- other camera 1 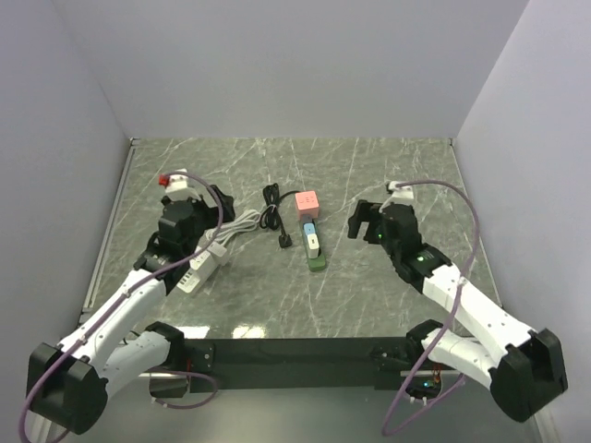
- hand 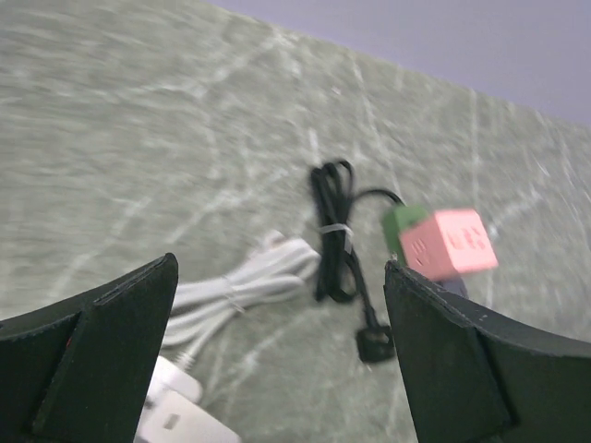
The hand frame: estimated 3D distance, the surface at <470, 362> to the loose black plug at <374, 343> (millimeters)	285
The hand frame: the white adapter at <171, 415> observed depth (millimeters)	210
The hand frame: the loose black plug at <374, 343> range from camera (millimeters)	346
